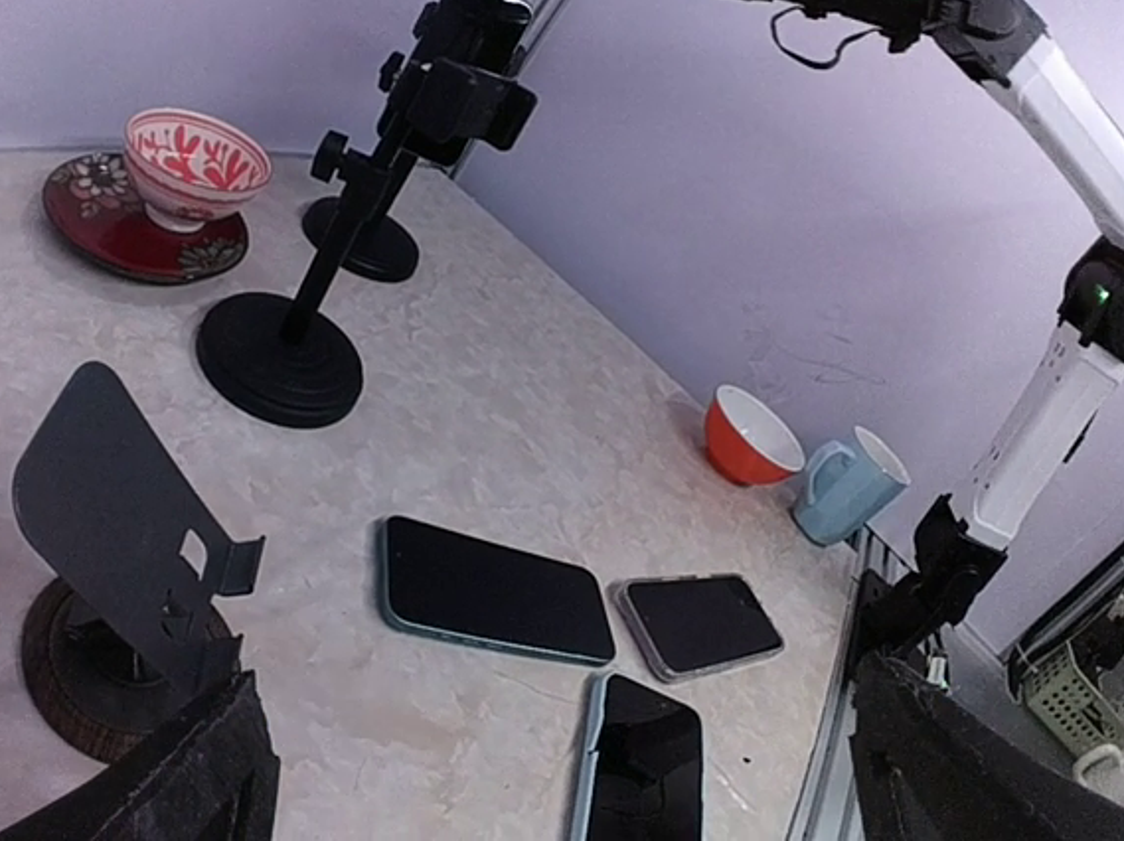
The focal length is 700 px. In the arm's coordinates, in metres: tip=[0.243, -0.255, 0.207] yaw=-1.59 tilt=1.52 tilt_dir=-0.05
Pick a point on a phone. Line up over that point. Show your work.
Phone: at (461, 589)
Spot straight below the gripper: below the image
Gap right in the image ≈ 0.056 m
Gap up in the image ≈ 0.198 m
Image right, in the arm's axes = (cos(yaw), sin(yaw)) = (cos(-1.59), sin(-1.59)) = (-0.019, -1.000)
Image up, in the arm's axes = (-sin(yaw), cos(yaw)) = (1.000, -0.019)
Move = gap right * image right + gap up * image up = 0.056 * (-0.019, -1.000) + 0.198 * (1.000, -0.019) = (0.197, -0.060) m
Target = tip + move = (0.243, -0.255) + (0.197, -0.060) = (0.440, -0.315) m
Length of the move = sqrt(0.197^2 + (-0.060)^2) = 0.206 m
Lined up already (within 0.02 m)? 0.206 >= 0.02, so no
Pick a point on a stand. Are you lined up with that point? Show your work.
Stand: at (119, 589)
Spot straight below the gripper: below the image
Gap right in the image ≈ -0.083 m
Gap up in the image ≈ 0.057 m
Image right, in the arm's axes = (cos(yaw), sin(yaw)) = (cos(-1.59), sin(-1.59)) = (-0.019, -1.000)
Image up, in the arm's axes = (-sin(yaw), cos(yaw)) = (1.000, -0.019)
Move = gap right * image right + gap up * image up = -0.083 * (-0.019, -1.000) + 0.057 * (1.000, -0.019) = (0.059, 0.082) m
Target = tip + move = (0.243, -0.255) + (0.059, 0.082) = (0.302, -0.173) m
Length of the move = sqrt(0.059^2 + 0.082^2) = 0.101 m
Lined up (within 0.02 m)? 0.101 >= 0.02, so no
